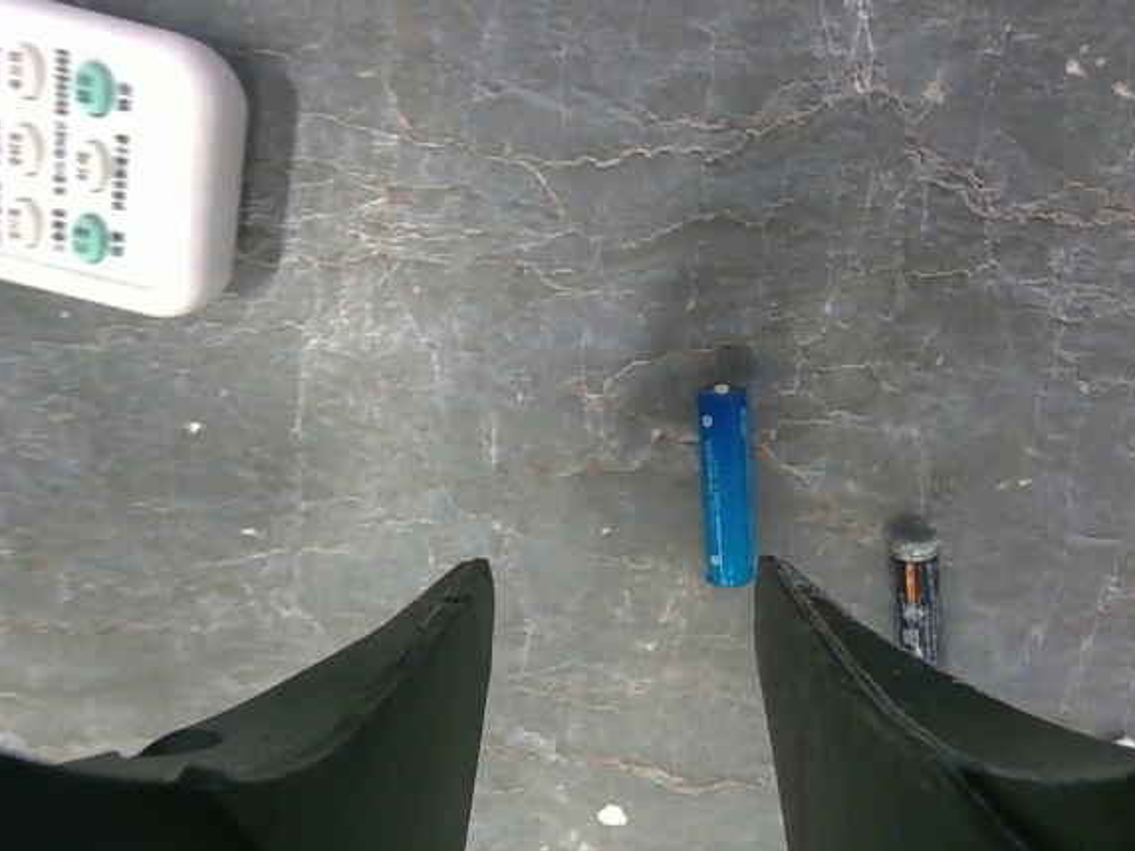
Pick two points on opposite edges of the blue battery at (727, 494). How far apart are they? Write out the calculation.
True size ≈ 4.3 cm
Endpoints: (721, 385), (732, 585)
Apparent size = √((732 - 721)² + (585 - 385)²) = 200 px
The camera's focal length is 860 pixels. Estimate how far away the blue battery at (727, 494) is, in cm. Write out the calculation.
Distance = focal length · true size / apparent size = 860 · 4.3 / 200 = 18.5 cm
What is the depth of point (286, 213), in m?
0.171
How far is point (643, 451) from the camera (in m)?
0.186
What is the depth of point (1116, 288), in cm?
17.2
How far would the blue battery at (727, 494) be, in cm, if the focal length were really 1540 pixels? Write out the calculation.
Distance = focal length · true size / apparent size = 1540 · 4.3 / 200 = 33.1 cm
